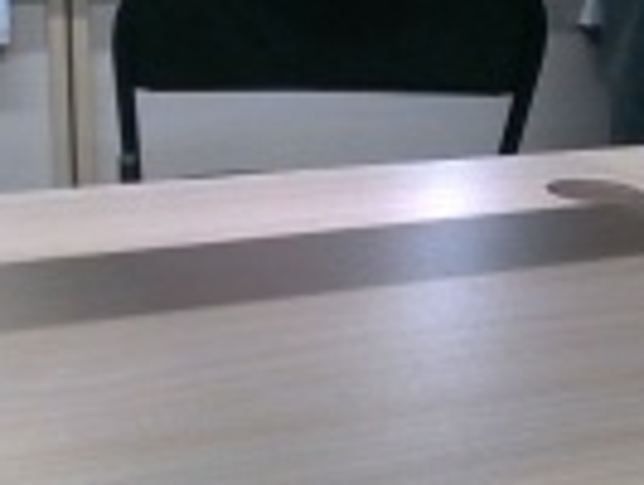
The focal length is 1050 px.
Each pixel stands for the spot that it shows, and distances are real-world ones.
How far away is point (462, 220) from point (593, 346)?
15.7 cm

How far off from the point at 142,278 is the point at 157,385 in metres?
0.102

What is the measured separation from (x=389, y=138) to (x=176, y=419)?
4.871 feet

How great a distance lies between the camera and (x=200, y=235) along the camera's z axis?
469 millimetres

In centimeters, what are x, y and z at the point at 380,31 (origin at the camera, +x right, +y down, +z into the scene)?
(5.5, -20.8, 105.3)

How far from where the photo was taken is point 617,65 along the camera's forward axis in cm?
163.5

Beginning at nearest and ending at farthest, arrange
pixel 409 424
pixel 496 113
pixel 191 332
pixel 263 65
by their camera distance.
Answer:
pixel 409 424 < pixel 191 332 < pixel 263 65 < pixel 496 113

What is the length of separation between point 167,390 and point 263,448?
0.153ft

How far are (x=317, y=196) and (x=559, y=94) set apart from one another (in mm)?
1436

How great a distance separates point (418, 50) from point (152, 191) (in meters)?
0.588

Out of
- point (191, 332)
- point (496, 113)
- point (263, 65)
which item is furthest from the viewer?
point (496, 113)

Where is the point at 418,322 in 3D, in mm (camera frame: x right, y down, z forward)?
(33, 28, 371)

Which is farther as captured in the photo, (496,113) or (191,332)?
(496,113)

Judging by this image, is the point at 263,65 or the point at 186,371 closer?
the point at 186,371

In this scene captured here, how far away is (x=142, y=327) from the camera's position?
35.9cm

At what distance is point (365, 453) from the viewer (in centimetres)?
27.8

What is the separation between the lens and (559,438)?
28.8 cm

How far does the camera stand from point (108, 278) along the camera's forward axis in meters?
0.408

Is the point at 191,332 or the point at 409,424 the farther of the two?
the point at 191,332

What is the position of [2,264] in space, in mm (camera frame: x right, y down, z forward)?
(-131, 9, 422)

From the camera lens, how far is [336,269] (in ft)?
1.390

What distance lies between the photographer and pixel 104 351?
1.104ft

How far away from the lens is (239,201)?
1.728 feet
